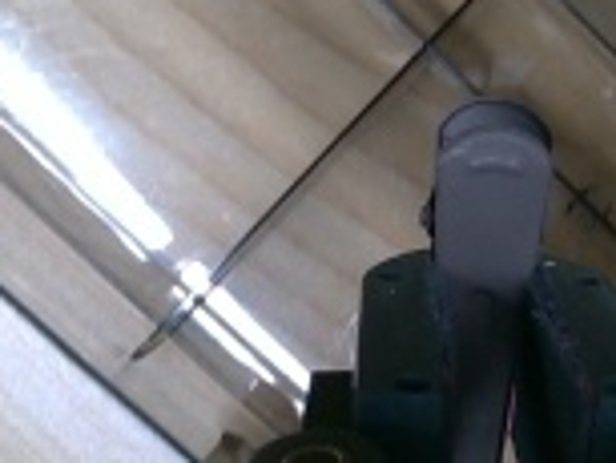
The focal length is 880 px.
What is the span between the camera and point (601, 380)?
0.235ft

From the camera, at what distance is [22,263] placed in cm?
15.5

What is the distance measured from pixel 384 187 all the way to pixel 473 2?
33 millimetres

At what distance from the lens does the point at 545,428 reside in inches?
3.22

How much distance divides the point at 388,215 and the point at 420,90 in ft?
0.07

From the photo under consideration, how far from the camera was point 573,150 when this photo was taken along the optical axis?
0.465ft

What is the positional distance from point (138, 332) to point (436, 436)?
0.300 ft

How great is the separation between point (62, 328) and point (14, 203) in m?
0.02

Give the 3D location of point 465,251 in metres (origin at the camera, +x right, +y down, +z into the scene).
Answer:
(0.016, 0.002, 0.088)

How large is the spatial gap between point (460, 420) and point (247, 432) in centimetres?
6.8

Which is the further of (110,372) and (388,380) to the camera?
(110,372)

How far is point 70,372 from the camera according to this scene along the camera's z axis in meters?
0.16

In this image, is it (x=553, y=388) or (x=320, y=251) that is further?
(x=320, y=251)

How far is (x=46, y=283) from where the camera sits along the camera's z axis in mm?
155

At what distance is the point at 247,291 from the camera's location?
0.495 ft

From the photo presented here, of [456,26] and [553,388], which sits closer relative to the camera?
[553,388]

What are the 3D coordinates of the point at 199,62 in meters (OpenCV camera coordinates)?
(-0.017, -0.027, 0.148)

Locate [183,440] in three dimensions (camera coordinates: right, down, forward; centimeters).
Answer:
(-2.2, 3.7, 15.5)

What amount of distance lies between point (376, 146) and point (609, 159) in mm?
39

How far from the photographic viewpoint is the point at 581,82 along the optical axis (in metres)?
0.14

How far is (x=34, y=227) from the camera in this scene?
0.506 feet
